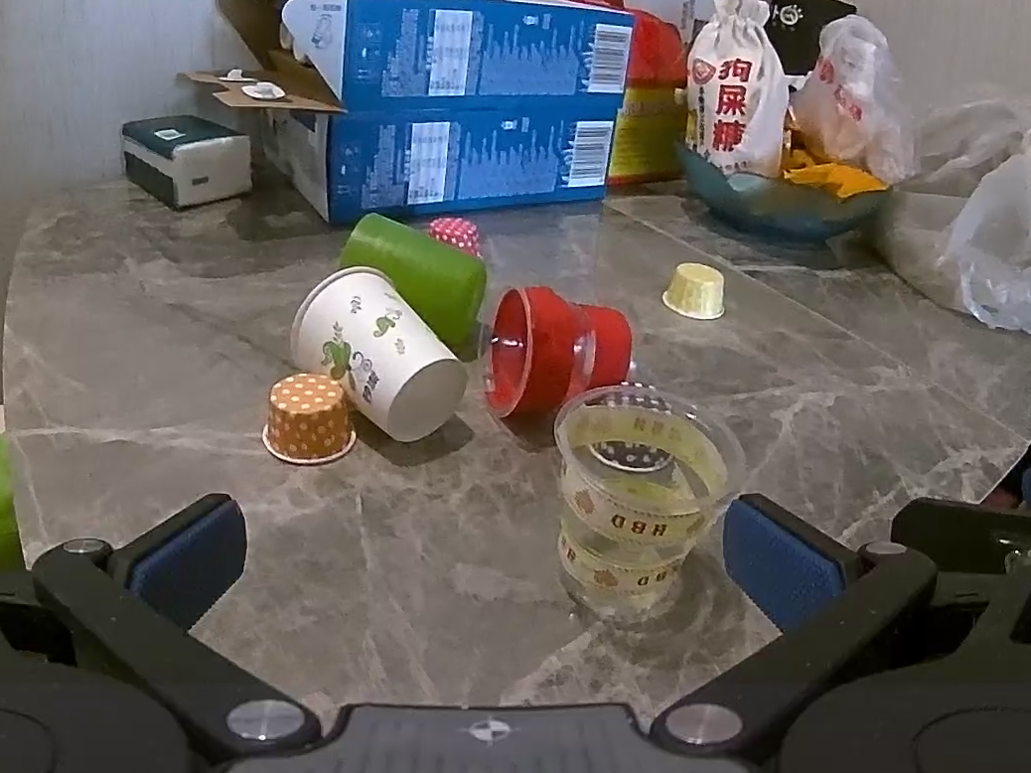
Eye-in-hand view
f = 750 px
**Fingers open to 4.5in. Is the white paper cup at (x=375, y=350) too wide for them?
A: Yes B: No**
B: No

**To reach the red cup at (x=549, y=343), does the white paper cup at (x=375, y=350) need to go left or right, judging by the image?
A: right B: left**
A: right

